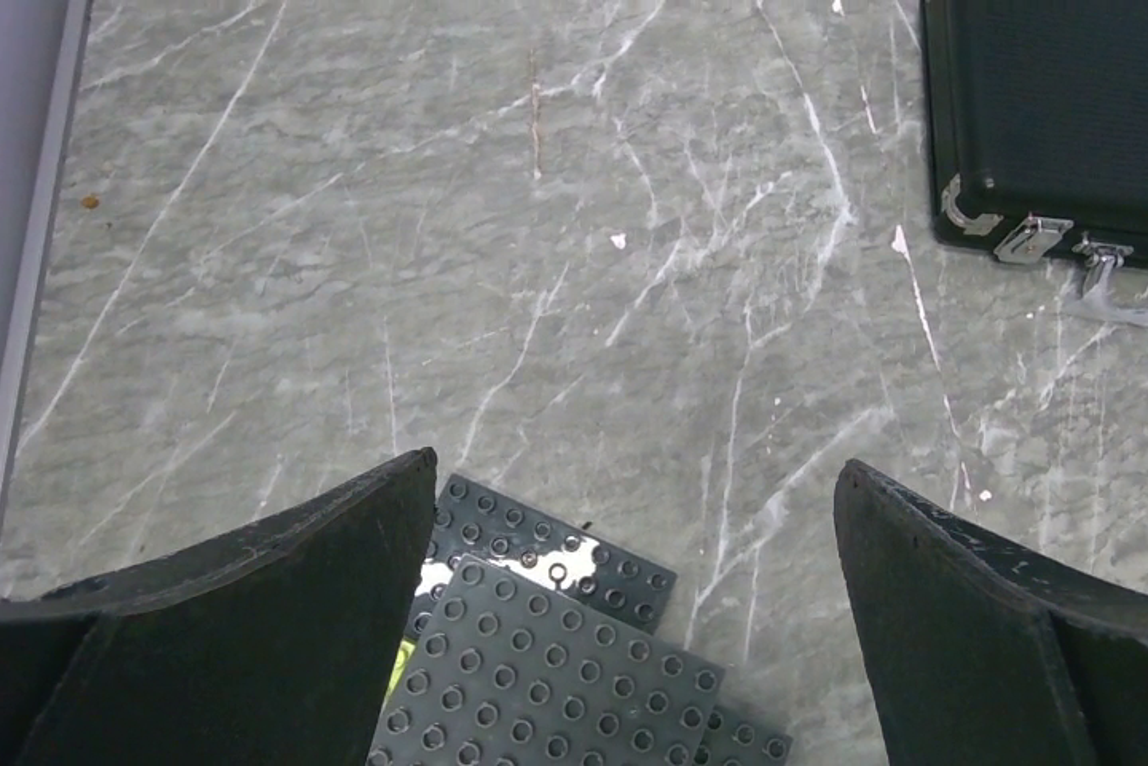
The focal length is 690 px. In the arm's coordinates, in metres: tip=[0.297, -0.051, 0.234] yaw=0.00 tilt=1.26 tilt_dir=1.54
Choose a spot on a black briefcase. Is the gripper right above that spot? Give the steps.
Black briefcase: pixel (1134, 115)
Going straight down, the gripper lands at: (612, 575)
Offset right in the image ≈ 0.297 m
Offset up in the image ≈ 0.261 m
Image right, in the arm's axes = (cos(yaw), sin(yaw)) = (cos(0.00), sin(0.00)) = (1.000, 0.000)
Image up, in the arm's axes = (-sin(yaw), cos(yaw)) = (0.000, 1.000)
Move = offset right × image right + offset up × image up = 0.297 × (1.000, 0.000) + 0.261 × (0.000, 1.000) = (0.297, 0.261) m
Goal = tip + move = (0.297, -0.051) + (0.297, 0.261) = (0.594, 0.210) m
Distance to move = √(0.297² + 0.261²) = 0.395 m
Lined up (within 0.02 m)? 0.395 ≥ 0.02, so no
